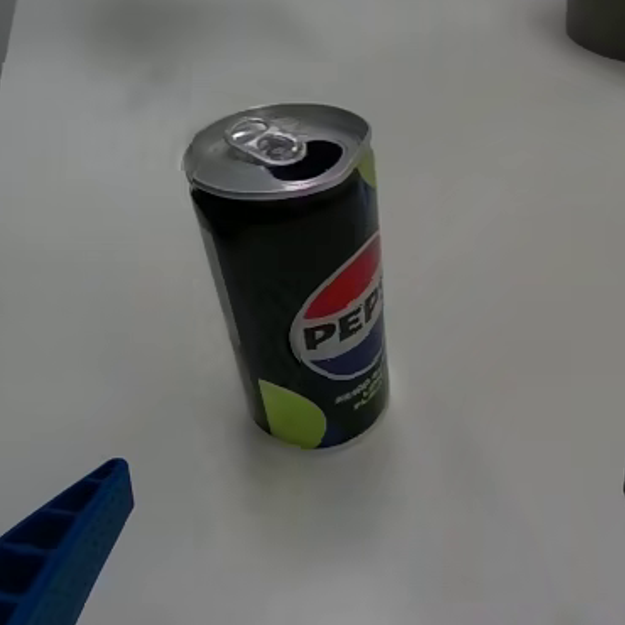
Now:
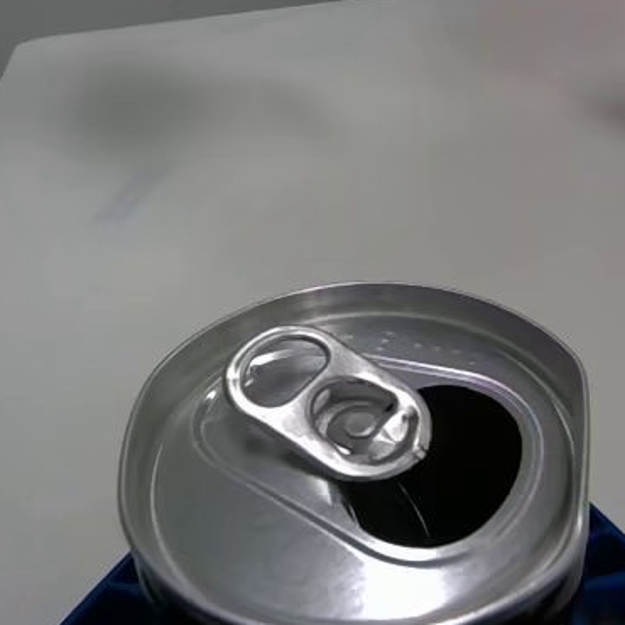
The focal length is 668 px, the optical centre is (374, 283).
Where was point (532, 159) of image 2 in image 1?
[467, 60]
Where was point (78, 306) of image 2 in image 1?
[116, 168]
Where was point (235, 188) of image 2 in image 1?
[228, 84]
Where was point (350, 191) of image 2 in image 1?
[318, 86]
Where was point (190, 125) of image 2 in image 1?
[189, 34]
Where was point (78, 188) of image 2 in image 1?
[103, 85]
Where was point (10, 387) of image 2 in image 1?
[77, 218]
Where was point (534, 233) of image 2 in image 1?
[454, 116]
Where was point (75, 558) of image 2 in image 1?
[134, 302]
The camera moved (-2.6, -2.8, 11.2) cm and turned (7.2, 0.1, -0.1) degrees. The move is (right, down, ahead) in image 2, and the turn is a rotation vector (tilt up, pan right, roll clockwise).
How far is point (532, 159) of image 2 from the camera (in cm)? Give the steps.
Match in image 1: (467, 60)
Lens distortion: small
With the camera's turn undone = (467, 60) rotated by (-7.2, -0.1, 0.1) degrees = (463, 150)
Parallax in x = 463 - 532 = -69 px
Pixels from centre = 463 - 374 = 89 px
Depth = (focal length * move right - pixels from centre * move ahead) / parallax = (668 * (-2.6) - 89 * 11.2) / (-69) = (-1736.8 - 996.8) / (-69) = -2733.6 / (-69) = 39.6 cm
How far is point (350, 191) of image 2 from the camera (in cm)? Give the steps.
Match in image 1: (318, 86)
Lens distortion: small
With the camera's turn undone = (318, 86) rotated by (-7.2, -0.1, 0.1) degrees = (319, 174)
Parallax in x = 319 - 350 = -31 px
Pixels from centre = 319 - 374 = -55 px
Depth = (focal length * move right - pixels from centre * move ahead) / parallax = (668 * (-2.6) - (-55) * 11.2) / (-31) = (-1736.8 - (-616)) / (-31) = -1120.8 / (-31) = 36.2 cm
